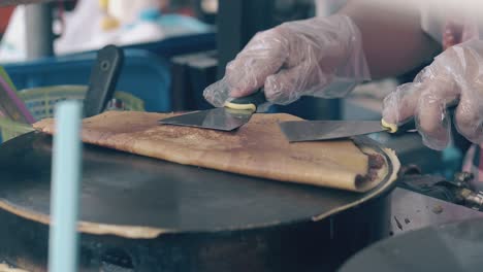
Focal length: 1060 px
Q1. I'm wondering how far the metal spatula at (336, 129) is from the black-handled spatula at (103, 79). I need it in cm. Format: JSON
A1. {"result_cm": 39}

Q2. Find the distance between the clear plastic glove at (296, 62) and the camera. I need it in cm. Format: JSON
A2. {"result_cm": 125}

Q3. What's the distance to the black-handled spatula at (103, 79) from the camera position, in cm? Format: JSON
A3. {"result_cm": 134}

